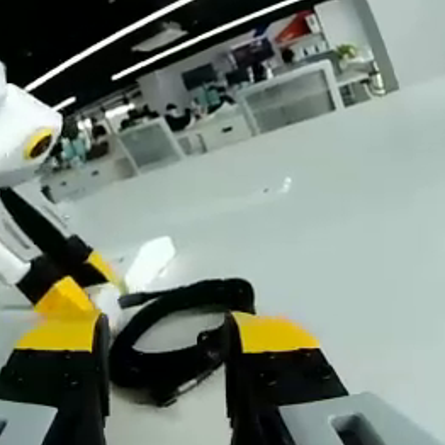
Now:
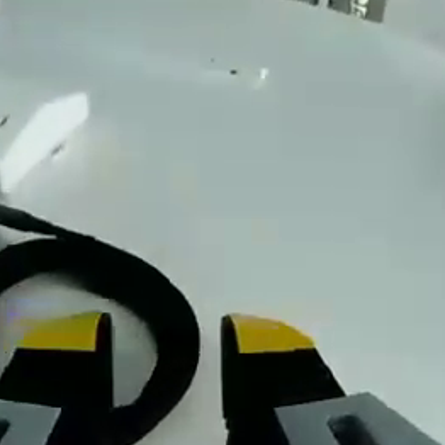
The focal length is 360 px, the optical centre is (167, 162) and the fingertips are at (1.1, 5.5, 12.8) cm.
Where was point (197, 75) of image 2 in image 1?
[243, 204]
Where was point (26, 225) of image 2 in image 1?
[143, 300]
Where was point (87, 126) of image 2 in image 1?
[176, 257]
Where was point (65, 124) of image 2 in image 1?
[161, 258]
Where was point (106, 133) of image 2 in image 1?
[190, 257]
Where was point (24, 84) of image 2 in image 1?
[121, 246]
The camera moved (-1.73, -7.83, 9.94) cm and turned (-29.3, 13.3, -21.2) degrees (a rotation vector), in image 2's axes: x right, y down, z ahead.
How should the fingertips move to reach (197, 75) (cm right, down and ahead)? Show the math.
In image 1: (243, 204)
Lens distortion: too large to triangulate
Depth by eye ~ 32.8 cm
Right of the camera ~ 2.8 cm
Down from the camera ~ -8.1 cm
Offset = (right, down, depth) - fingertips = (2.8, -8.1, 32.8) - (1.1, 5.5, 12.8) = (1.7, -13.6, 20.0) cm
Would the fingertips close on that exact spot? no
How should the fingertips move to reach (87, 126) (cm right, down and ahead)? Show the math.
In image 1: (176, 257)
Lens distortion: small
With the camera's turn undone = (176, 257) rotated by (29.3, -13.3, 21.2) degrees = (90, 53)
Shift in y = 53 - 126 = -73 px
Pixels from centre = 53 - 162 = -109 px
Depth = (focal length * move down - pixels from centre * move ahead) / shift = (360 * (-7.83) - (-109) * 9.94) / (-73) = (-2818.8 - (-1083.46)) / (-73) = -1735.34 / (-73) = 23.8 cm
Right of the camera = (x - centre x) * depth / focal length = (87 - 167) * 23.8 / 360 = -5.3 cm
Down from the camera = (y - centre y) * depth / focal length = (126 - 162) * 23.8 / 360 = -2.4 cm
Offset = (right, down, depth) - fingertips = (-5.3, -2.4, 23.8) - (1.1, 5.5, 12.8) = (-6.4, -7.9, 11.0) cm
Would the fingertips close on that exact spot? no
